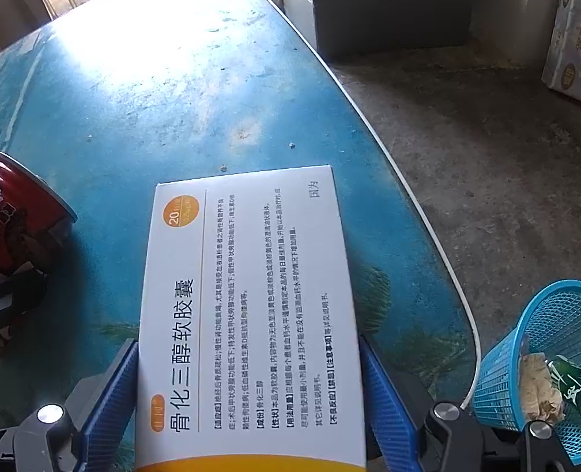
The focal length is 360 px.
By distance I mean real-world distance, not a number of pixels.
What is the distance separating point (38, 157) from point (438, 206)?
718 millimetres

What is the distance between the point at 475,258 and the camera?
65.6cm

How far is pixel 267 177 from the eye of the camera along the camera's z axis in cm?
13.7

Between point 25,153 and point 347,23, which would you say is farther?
point 347,23

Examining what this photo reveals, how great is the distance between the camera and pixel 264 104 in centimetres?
20.7

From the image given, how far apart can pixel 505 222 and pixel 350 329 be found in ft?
2.450

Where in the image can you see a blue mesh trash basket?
(554,369)

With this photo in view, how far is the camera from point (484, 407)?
1.518ft

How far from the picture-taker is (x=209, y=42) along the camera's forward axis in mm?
255

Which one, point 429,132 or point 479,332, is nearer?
point 479,332

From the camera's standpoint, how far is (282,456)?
8.5 cm

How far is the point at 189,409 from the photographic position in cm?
9.3

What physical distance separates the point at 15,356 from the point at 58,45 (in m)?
0.371

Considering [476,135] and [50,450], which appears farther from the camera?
[476,135]

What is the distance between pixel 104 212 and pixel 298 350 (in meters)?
0.138

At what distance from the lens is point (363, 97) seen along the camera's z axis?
0.897 m

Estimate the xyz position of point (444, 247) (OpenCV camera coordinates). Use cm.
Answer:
(31.3, 2.0, 67.4)

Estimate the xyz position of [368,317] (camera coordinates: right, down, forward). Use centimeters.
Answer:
(3.3, 3.3, 14.1)
